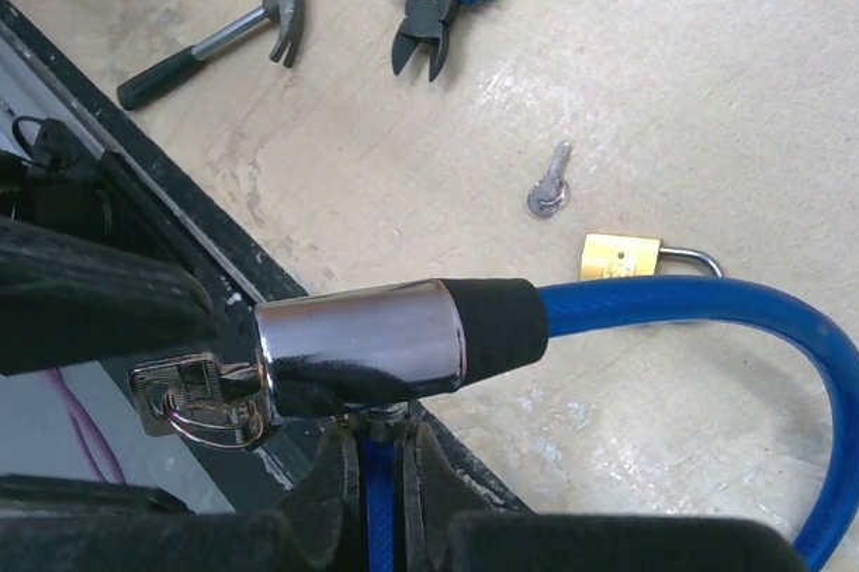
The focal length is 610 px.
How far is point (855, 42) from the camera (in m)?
0.224
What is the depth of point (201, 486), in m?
0.408
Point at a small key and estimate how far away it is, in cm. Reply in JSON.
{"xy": [550, 193], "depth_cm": 28.1}
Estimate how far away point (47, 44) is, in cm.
48.6
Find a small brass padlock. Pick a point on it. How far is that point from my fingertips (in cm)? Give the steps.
Where the fingertips would meet: at (385, 418), depth ≈ 14.8 cm
Small brass padlock: at (616, 256), depth ≈ 26.0 cm
Forward = object depth - fingertip depth = 26.0 - 14.8 = 11.2 cm
Right of the fingertips ≈ 9.7 cm
Down from the fingertips ≈ -4.9 cm
Straight-line distance = √(forward² + right² + down²) = √(11.2² + 9.7² + (-4.9)²) = 15.6 cm
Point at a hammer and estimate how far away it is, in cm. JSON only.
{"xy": [280, 7], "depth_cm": 34.3}
